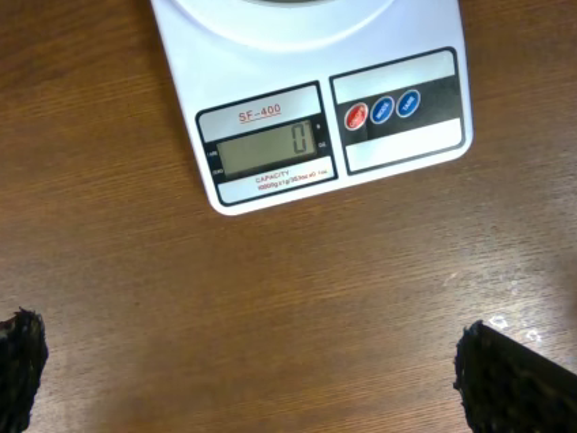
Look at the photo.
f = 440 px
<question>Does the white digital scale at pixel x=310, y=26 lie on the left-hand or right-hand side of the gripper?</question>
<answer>right</answer>
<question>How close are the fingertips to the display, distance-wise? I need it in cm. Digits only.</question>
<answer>15.8</answer>
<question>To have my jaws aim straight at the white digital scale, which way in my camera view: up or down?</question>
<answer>up</answer>
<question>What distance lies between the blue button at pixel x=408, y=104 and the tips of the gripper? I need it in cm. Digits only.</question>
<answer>18.4</answer>
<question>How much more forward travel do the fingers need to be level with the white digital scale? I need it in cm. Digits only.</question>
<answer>15.9</answer>
